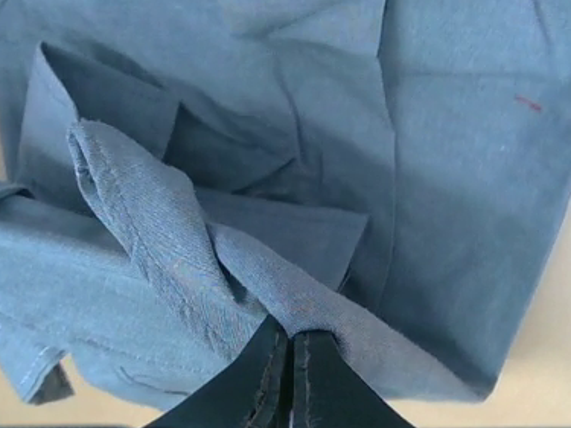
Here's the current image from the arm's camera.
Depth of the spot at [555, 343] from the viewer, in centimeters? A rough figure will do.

23 centimeters

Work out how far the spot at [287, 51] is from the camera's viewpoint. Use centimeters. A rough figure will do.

22 centimeters

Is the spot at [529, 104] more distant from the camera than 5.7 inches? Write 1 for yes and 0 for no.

1

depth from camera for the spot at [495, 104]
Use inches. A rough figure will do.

8 inches

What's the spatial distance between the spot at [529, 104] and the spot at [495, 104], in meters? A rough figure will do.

0.01 meters

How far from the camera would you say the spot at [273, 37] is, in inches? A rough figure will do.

9 inches

